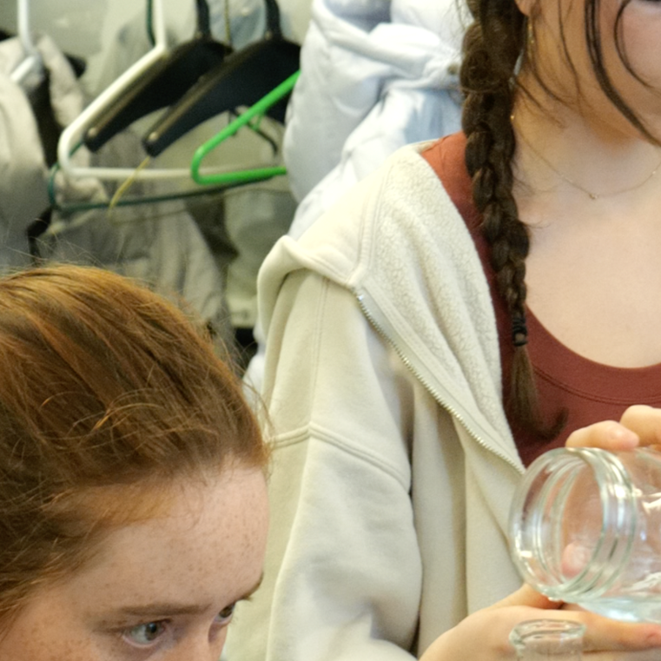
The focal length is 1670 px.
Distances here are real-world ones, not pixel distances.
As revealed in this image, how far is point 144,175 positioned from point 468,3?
704 millimetres

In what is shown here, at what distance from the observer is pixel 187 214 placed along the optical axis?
6.87 feet

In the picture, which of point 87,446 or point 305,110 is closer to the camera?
point 87,446

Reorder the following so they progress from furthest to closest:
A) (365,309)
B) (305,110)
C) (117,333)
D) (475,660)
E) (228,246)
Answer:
(228,246) > (305,110) > (365,309) > (117,333) > (475,660)

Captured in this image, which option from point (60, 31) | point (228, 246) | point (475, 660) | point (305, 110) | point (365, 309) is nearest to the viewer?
point (475, 660)

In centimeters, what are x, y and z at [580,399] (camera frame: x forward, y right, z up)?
(127, 19, -5)

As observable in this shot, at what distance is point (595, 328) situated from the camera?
1.30 meters

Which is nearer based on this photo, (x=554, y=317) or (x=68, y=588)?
(x=68, y=588)

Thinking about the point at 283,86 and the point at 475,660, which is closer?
the point at 475,660

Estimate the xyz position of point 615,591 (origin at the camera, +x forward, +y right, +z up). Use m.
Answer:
(0.71, 0.12, -0.11)

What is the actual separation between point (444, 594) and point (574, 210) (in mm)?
326

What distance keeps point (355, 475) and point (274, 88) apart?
3.02ft

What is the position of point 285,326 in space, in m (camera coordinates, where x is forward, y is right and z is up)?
(1.31, -0.04, 0.00)

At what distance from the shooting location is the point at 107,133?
2.04 m

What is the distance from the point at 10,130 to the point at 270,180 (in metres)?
0.33

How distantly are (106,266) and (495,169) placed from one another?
88cm

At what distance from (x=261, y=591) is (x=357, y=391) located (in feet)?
0.59

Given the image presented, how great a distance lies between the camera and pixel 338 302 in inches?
49.6

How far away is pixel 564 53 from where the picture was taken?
126 cm

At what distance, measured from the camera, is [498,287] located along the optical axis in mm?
1284

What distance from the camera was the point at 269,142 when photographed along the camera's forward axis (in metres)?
2.25

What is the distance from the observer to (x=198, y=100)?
6.44 ft

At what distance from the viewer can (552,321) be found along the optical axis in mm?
1297
